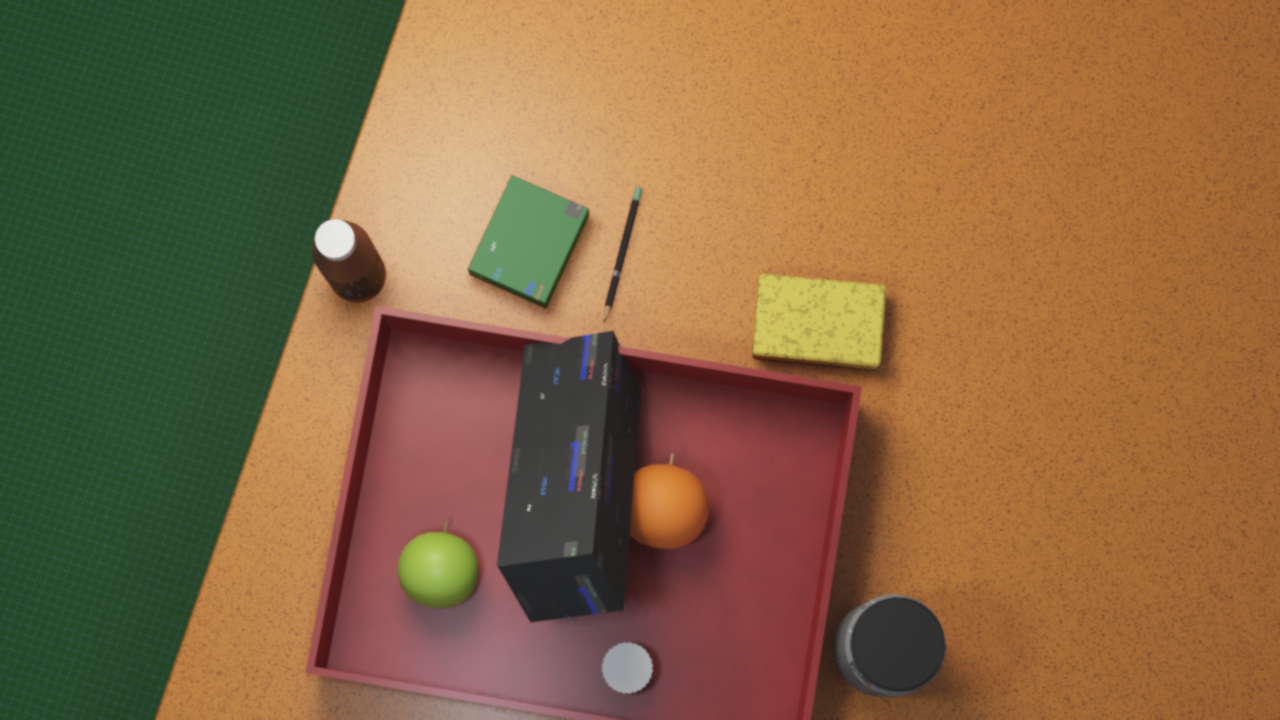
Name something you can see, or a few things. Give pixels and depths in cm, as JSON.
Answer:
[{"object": "bottle", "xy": [348, 261], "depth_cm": 173.7}, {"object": "sponge", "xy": [819, 322], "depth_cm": 182.3}]

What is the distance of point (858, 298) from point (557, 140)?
29.2cm

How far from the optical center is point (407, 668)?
1802 millimetres

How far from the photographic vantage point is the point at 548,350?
177.1 cm

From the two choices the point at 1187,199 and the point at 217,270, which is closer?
the point at 1187,199

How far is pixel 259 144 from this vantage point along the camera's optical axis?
268.4 cm

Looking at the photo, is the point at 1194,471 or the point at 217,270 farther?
the point at 217,270

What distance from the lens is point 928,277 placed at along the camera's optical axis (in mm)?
1858

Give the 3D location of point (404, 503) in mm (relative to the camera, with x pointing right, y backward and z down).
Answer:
(-196, -1824, 120)

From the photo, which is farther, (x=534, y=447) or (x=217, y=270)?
(x=217, y=270)

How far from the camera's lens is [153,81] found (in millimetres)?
2696

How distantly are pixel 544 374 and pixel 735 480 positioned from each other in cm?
19.4

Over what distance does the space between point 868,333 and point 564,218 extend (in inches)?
10.71

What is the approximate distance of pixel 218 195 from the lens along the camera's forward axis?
2673mm

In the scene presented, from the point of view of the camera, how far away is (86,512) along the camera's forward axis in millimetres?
2611

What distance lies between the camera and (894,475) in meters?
1.83

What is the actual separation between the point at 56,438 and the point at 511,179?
39.84 inches

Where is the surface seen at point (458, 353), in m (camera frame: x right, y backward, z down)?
(-0.153, -1.844, -0.005)
